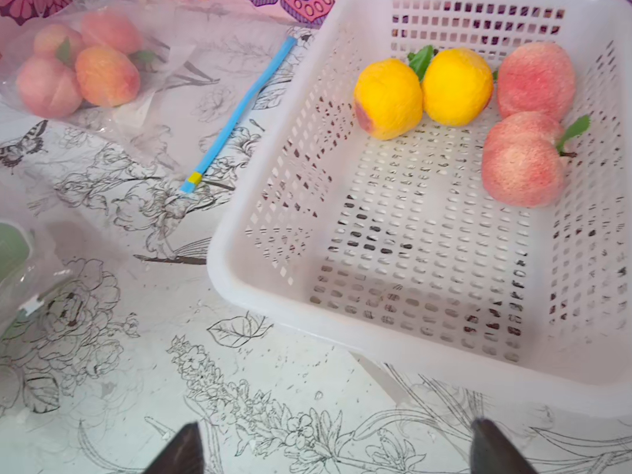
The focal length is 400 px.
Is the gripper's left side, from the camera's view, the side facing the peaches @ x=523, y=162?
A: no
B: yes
A
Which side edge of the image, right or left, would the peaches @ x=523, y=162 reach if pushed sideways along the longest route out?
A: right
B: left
B
